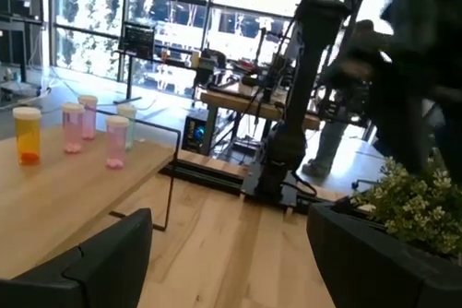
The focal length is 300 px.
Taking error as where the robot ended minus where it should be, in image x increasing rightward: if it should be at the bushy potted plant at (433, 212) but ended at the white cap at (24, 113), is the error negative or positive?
negative
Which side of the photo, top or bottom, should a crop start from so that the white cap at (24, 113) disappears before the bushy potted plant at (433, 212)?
top
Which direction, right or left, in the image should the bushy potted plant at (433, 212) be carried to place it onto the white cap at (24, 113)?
left
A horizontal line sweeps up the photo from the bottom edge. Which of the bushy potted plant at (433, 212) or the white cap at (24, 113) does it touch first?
the bushy potted plant
